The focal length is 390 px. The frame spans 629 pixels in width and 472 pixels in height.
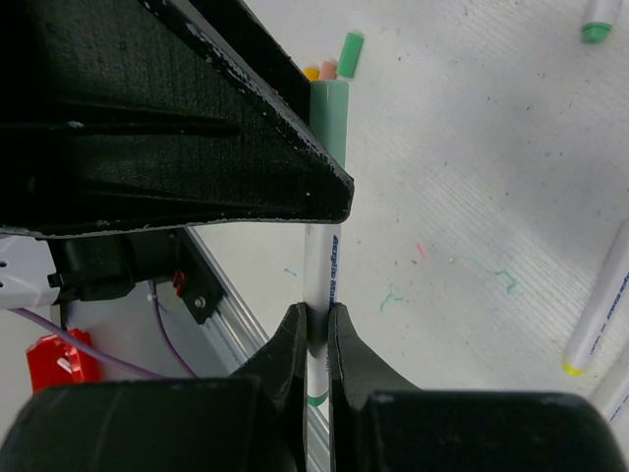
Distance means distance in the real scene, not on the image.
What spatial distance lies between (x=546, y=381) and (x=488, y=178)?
5.21 inches

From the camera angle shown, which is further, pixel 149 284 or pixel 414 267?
pixel 149 284

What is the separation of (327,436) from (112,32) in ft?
1.247

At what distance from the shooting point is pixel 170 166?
0.089 m

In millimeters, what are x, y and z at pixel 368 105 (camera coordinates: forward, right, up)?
(290, 34, 103)

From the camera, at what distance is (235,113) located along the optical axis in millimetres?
85

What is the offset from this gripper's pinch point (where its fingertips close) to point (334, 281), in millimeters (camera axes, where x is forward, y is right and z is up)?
(-11, 6, 4)

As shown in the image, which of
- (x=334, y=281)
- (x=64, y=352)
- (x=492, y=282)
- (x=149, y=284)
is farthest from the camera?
(x=64, y=352)

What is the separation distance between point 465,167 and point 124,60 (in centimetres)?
22.0

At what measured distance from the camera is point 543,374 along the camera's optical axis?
0.241m

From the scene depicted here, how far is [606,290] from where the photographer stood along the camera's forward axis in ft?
0.686

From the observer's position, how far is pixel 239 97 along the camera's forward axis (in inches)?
3.28

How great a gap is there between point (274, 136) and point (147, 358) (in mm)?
611

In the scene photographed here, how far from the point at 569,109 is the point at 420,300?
0.154 metres

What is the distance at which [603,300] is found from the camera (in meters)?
0.210

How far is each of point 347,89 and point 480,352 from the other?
216 mm

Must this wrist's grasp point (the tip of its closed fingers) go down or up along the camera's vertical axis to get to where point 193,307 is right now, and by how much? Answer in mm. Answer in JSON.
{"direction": "down", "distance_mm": 63}

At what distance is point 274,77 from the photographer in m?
0.122

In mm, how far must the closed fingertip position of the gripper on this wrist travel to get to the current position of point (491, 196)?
151

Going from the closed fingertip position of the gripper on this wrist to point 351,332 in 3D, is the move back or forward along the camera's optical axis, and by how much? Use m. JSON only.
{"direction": "back", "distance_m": 0.043}

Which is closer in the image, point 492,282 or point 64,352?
point 492,282

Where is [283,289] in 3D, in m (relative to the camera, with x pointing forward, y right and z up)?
(0.386, -0.039, -0.047)

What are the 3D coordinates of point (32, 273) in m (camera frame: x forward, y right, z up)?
(0.348, -0.263, -0.029)

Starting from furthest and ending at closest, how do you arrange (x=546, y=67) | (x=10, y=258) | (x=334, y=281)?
1. (x=10, y=258)
2. (x=546, y=67)
3. (x=334, y=281)

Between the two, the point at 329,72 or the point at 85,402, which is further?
the point at 329,72

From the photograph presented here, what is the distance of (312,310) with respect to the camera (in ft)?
0.444

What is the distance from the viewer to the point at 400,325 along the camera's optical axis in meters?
0.303
